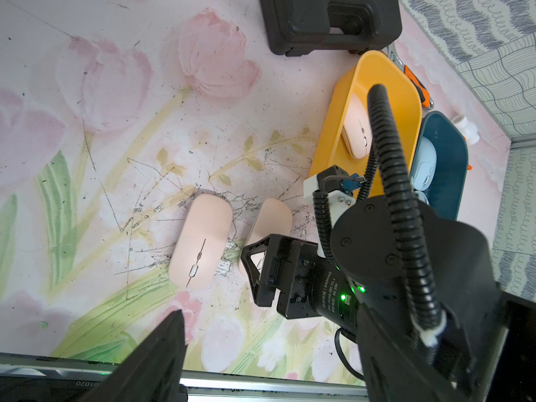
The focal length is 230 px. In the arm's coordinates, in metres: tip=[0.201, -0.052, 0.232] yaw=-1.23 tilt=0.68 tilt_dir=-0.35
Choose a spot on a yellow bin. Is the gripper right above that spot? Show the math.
Yellow bin: pixel (376, 70)
Where the gripper would land: (199, 247)
Error right in the image ≈ 0.275 m
Error up in the image ≈ 0.254 m
Image right, in the arm's axes = (cos(yaw), sin(yaw)) = (cos(-1.23), sin(-1.23)) = (0.334, -0.942)
Image up, in the arm's axes = (-sin(yaw), cos(yaw)) = (0.942, 0.334)
Move = error right × image right + error up × image up = 0.275 × (0.334, -0.942) + 0.254 × (0.942, 0.334) = (0.331, -0.174) m
Goal = tip + move = (0.201, -0.052) + (0.331, -0.174) = (0.532, -0.226) m
Distance to move = √(0.331² + (-0.174)²) = 0.374 m
Lined up (within 0.02 m)? 0.374 ≥ 0.02, so no
